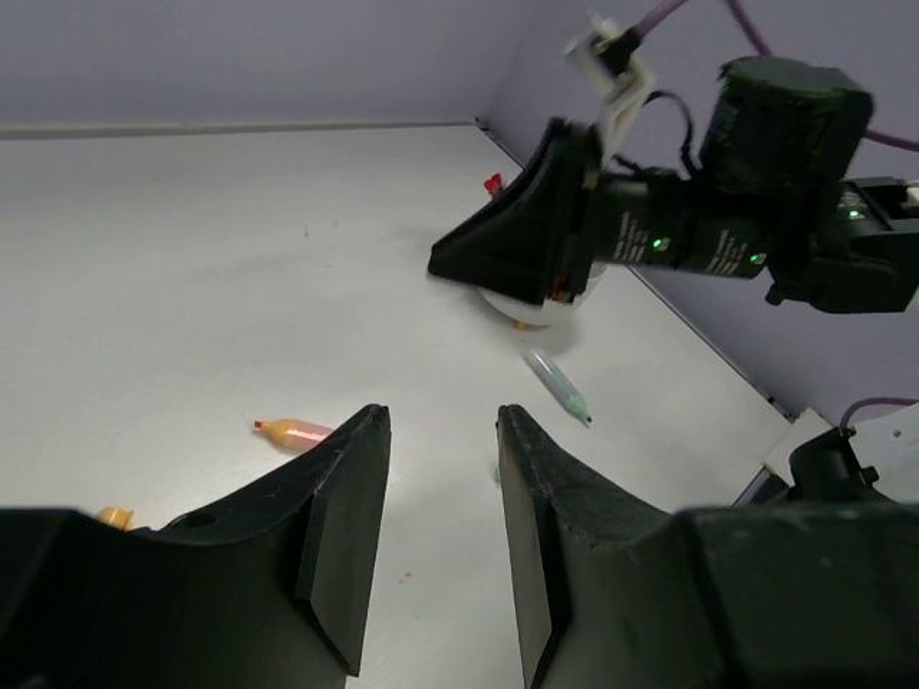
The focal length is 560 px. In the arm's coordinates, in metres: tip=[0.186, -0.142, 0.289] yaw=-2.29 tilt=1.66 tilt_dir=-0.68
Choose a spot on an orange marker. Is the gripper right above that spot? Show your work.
Orange marker: at (292, 434)
Going straight down, the gripper lands at: (277, 686)
Error right in the picture ≈ -0.029 m (as if seen from straight overhead; perspective puts the point's pixel right of the landing spot)
Error up in the picture ≈ 0.173 m
Picture right, in the arm's axes = (cos(yaw), sin(yaw)) = (cos(-2.29), sin(-2.29)) = (-0.659, -0.752)
Picture up, in the arm's axes = (-sin(yaw), cos(yaw)) = (0.752, -0.659)
Move = error right · picture right + error up · picture up = -0.029 · (-0.659, -0.752) + 0.173 · (0.752, -0.659) = (0.149, -0.092) m
Target = tip + move = (0.186, -0.142) + (0.149, -0.092) = (0.335, -0.234) m
Distance to move = √(0.149² + (-0.092)²) = 0.175 m
Lined up (within 0.02 m)? 0.175 ≥ 0.02, so no
